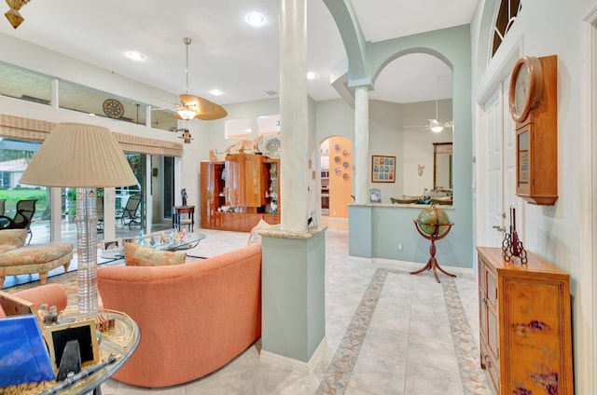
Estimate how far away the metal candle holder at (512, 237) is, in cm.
156.4
